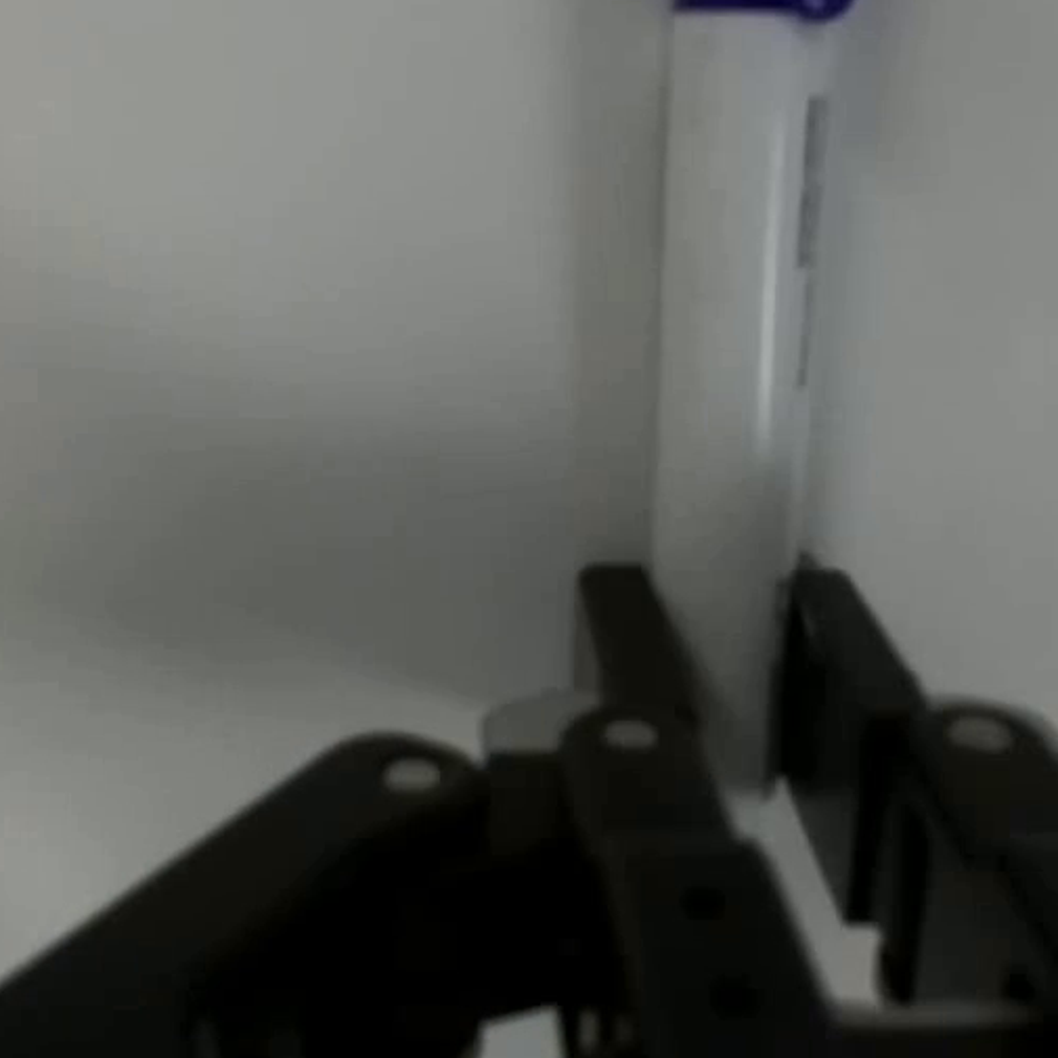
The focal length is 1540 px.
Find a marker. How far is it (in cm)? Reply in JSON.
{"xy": [734, 95], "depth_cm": 14.6}
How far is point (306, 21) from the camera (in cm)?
15.6
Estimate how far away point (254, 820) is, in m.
0.12
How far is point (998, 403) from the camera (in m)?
0.17
